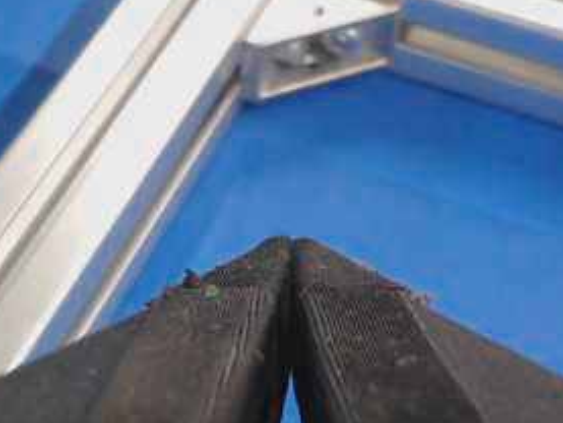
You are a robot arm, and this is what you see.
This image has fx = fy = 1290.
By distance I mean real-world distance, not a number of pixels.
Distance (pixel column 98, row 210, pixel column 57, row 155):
0.016 meters
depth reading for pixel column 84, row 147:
0.267 meters
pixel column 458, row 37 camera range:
0.317 meters
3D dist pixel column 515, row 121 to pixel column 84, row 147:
0.114 meters
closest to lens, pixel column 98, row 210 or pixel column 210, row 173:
pixel column 98, row 210
